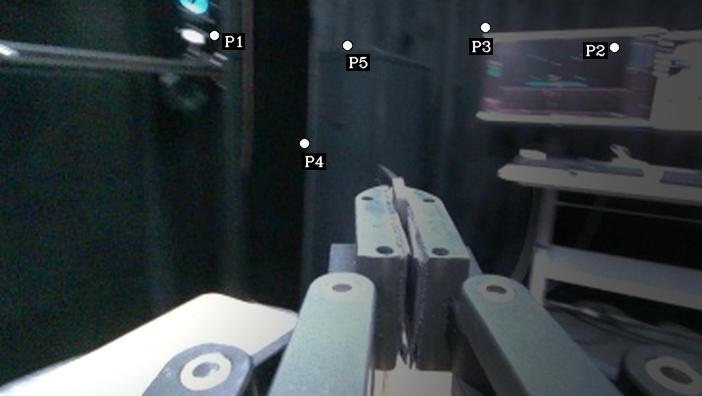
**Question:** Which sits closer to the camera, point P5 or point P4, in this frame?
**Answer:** point P4

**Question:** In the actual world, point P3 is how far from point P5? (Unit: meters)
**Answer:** about 0.74 m

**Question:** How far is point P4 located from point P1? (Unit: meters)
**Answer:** about 0.47 m

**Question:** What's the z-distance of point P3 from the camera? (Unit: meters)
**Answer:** about 1.90 m

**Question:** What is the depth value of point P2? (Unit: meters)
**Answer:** about 1.48 m

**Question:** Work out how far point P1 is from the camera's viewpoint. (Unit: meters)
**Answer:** about 1.40 m

